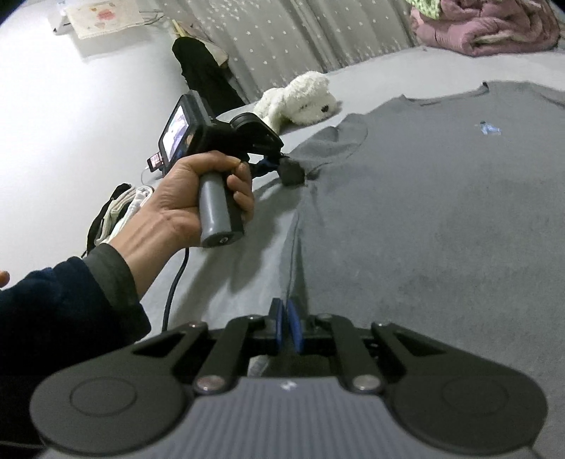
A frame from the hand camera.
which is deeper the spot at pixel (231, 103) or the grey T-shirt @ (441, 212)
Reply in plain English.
I'd go with the spot at pixel (231, 103).
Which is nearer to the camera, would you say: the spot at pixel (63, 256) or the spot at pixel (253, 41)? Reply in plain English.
Going with the spot at pixel (63, 256).
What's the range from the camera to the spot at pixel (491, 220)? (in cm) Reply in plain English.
About 15.7 centimeters.
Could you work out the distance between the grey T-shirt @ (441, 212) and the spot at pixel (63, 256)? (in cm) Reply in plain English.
173.6 centimeters or so.
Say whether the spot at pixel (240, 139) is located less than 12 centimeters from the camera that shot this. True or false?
False
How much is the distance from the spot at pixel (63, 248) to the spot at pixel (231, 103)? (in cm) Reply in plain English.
Estimated: 203.0 centimeters.
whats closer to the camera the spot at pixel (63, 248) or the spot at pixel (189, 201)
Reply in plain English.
The spot at pixel (189, 201) is closer.
